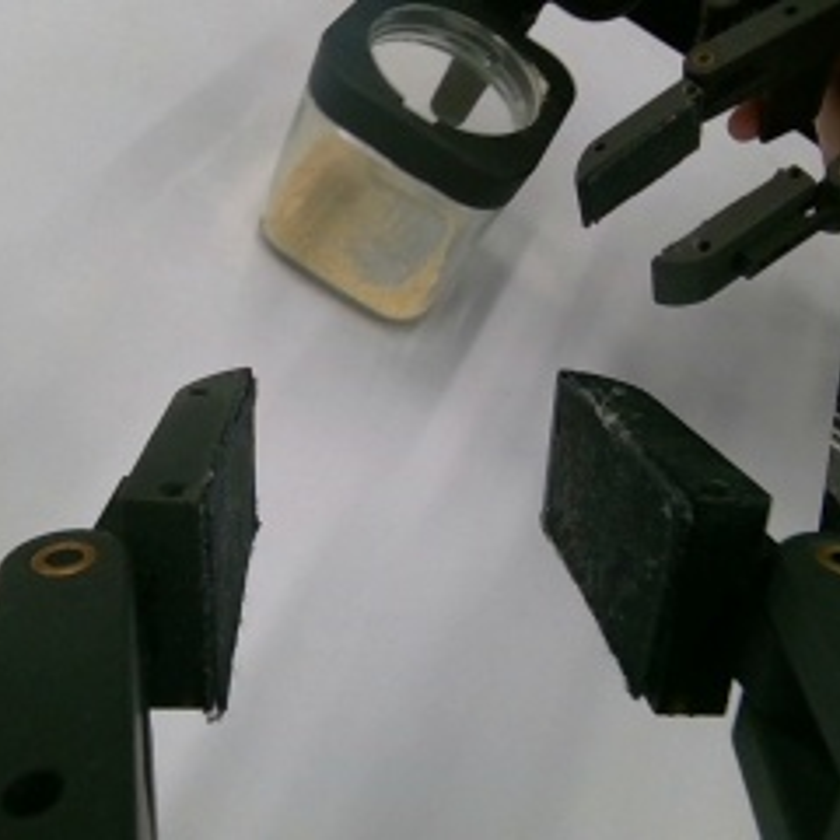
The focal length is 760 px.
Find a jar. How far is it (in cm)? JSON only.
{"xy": [411, 166], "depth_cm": 22.1}
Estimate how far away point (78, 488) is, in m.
0.221
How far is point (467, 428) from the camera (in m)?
0.274
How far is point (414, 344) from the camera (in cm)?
28.3
